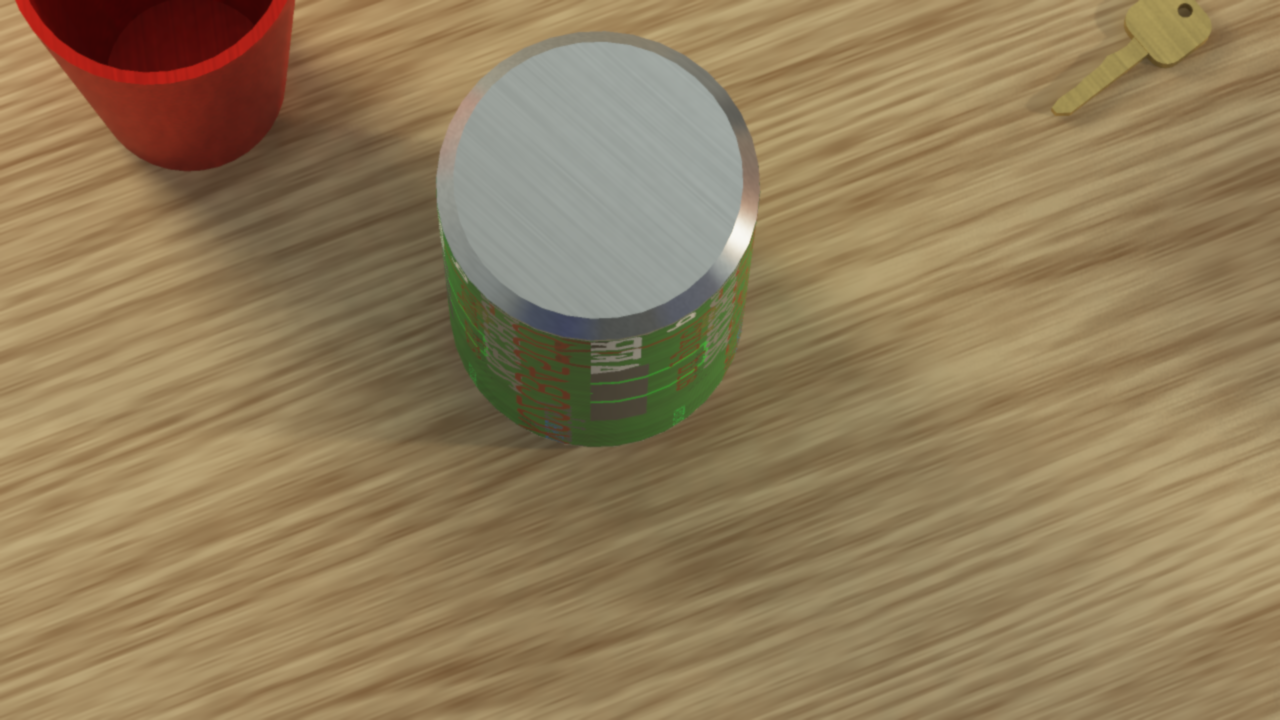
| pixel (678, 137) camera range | 96cm |
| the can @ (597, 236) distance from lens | 95cm |
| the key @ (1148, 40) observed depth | 108cm |
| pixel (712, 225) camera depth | 95cm |
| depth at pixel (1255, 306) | 106cm |
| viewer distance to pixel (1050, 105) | 108cm |
